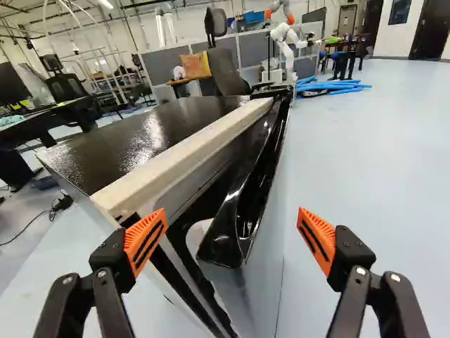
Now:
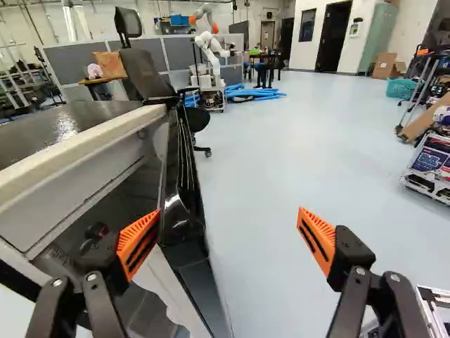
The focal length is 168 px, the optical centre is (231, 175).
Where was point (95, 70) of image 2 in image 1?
[179, 71]
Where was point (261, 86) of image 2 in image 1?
[338, 77]
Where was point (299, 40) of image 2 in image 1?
[389, 23]
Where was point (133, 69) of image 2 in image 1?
[216, 67]
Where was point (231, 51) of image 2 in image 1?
[309, 40]
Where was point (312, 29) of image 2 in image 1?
[408, 8]
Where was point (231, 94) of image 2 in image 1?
[302, 88]
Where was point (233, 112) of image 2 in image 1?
[303, 108]
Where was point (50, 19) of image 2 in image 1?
[144, 28]
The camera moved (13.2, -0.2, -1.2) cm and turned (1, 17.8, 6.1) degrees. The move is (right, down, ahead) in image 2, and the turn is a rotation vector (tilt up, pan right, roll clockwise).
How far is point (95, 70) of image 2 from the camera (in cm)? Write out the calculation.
Match in image 1: (179, 71)
Lens distortion: small
With the camera's turn undone = (179, 71) rotated by (-1, -17.8, -6.1) degrees = (101, 67)
Disparity in x = 101 - 95 = 6 px, too small to triangulate
Depth: about 239.1 cm
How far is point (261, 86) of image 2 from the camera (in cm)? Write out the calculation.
Match in image 1: (338, 77)
Lens distortion: small
With the camera's turn undone = (338, 77) rotated by (-1, -17.8, -6.1) degrees = (266, 85)
Disparity in x = 266 - 261 = 5 px, too small to triangulate
Depth: about 422.0 cm
